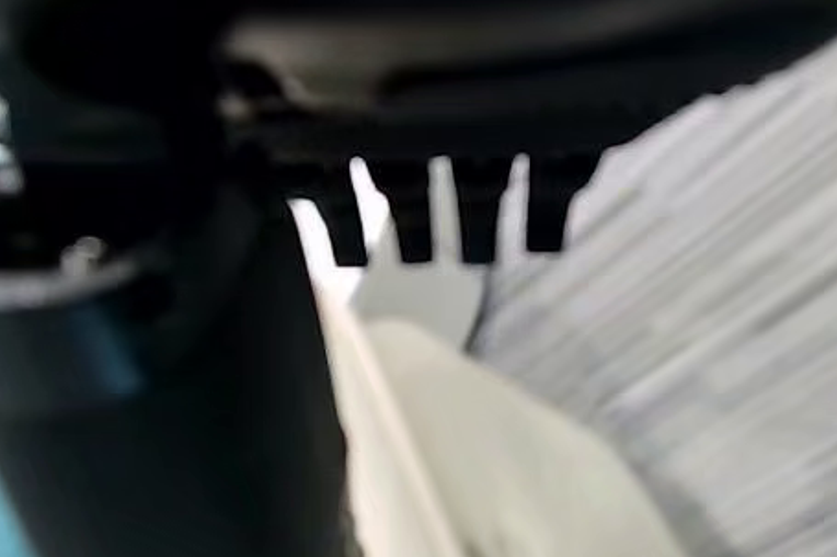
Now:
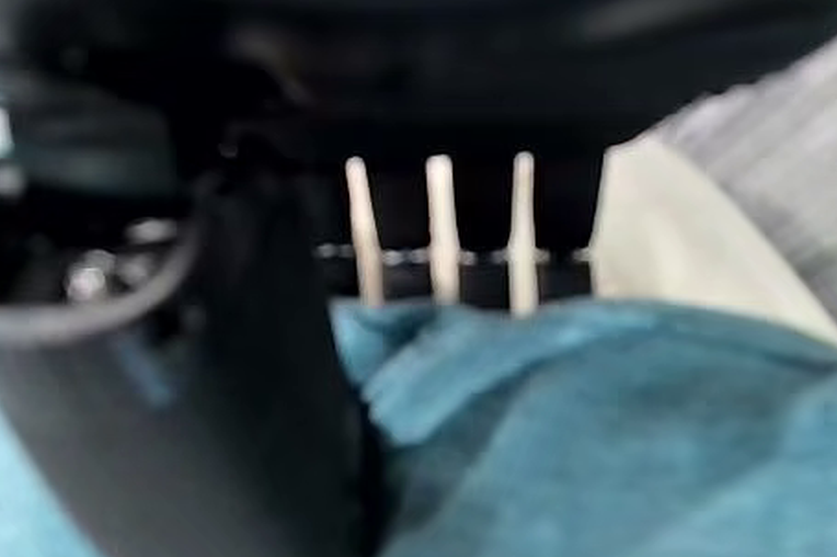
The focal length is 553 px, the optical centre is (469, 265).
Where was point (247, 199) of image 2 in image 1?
on the gripper
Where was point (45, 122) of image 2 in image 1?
on the gripper
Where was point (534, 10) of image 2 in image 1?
on the gripper
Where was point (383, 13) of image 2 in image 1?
on the gripper
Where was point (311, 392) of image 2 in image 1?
on the gripper
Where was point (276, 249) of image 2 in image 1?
on the gripper
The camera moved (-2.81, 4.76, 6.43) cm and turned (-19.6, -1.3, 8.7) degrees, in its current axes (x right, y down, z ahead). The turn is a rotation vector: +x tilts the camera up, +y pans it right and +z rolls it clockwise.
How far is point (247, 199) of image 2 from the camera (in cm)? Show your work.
In image 1: it moves with the camera, so can't triangulate
Estimated depth ≈ 8.3 cm
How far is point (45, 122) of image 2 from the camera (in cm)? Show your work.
In image 1: it moves with the camera, so can't triangulate
Estimated depth ≈ 6.9 cm
